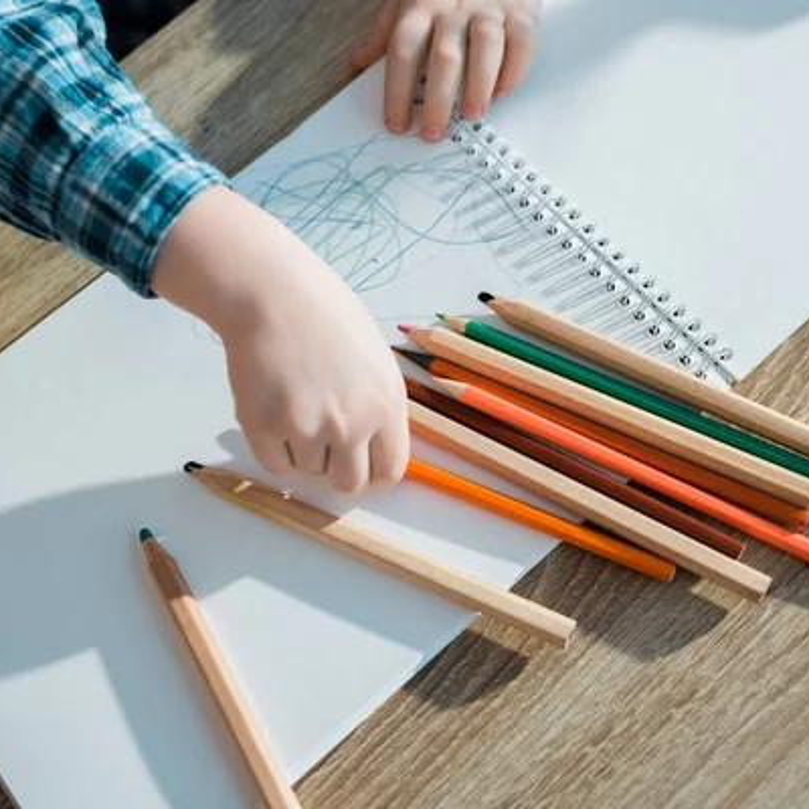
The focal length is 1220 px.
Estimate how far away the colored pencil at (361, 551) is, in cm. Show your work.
Edges: (185, 466), (571, 637)
Actual span across the view ≈ 20.0 cm
Apparent span = √((571 - 185)² + (637 - 466)²) = 422 px
Depth = focal length × actual span / apparent span = 1220 × 20.0 / 422 = 57.8 cm
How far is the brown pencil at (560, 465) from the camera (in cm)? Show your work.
Edges: (406, 386), (741, 551)
Actual span across the view ≈ 18.0 cm
Apparent span = √((741 - 406)² + (551 - 386)²) = 373 px
Depth = focal length × actual span / apparent span = 1220 × 18.0 / 373 = 58.9 cm
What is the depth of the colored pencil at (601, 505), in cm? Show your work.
Edges: (408, 416), (765, 591)
Actual span across the view ≈ 18.9 cm
Apparent span = √((765 - 408)² + (591 - 416)²) = 398 px
Depth = focal length × actual span / apparent span = 1220 × 18.9 / 398 = 57.9 cm
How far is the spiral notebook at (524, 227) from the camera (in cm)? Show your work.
Edges: (256, 195), (685, 306)
Actual span across the view ≈ 23.7 cm
Apparent span = √((685 - 256)² + (306 - 195)²) = 443 px
Depth = focal length × actual span / apparent span = 1220 × 23.7 / 443 = 65.3 cm
